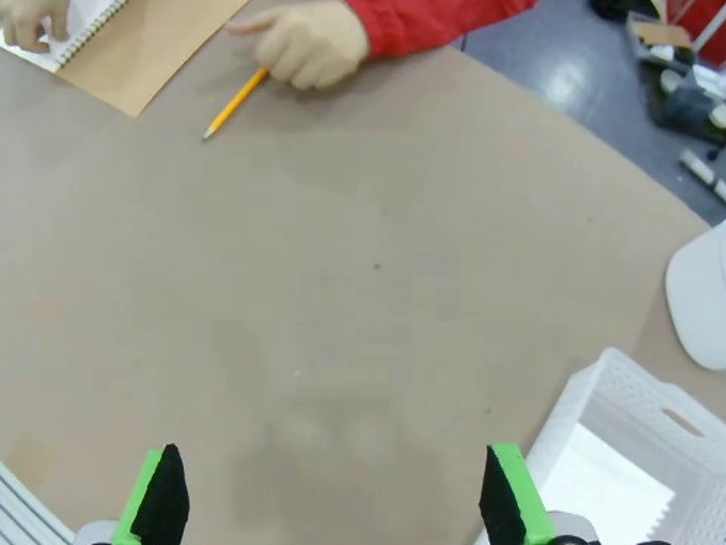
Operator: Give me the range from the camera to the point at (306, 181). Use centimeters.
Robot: Somewhere near 47.0 cm.
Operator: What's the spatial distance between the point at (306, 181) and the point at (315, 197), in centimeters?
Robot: Somewhere around 1.8 cm.
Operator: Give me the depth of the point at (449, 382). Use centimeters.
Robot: I'd say 42.6 cm.
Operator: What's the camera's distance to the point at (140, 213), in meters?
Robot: Close to 0.452 m.
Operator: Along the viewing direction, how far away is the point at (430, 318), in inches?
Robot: Roughly 17.3 in.
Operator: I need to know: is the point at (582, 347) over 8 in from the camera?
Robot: yes
